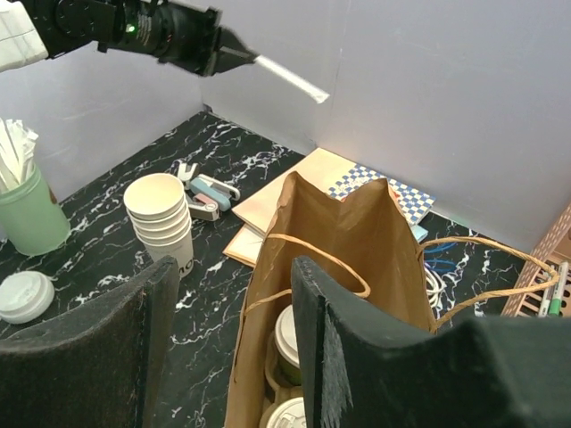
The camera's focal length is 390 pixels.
Find the distance between point column 302, row 262 and the camera. Answer: approximately 14 cm
How much farther than point column 324, row 284 is point column 36, row 308 from the camera? Answer: approximately 49 cm
Distance from camera to point column 183, row 22: does it exceed 30 cm? Reply YES or NO. Answer: YES
